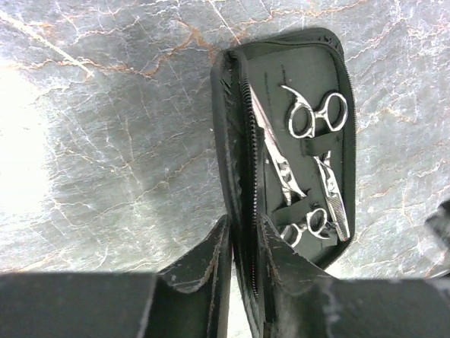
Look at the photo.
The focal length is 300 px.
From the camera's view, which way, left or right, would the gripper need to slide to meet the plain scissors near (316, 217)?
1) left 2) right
2)
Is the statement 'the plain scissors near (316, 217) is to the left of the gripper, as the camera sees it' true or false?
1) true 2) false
2)
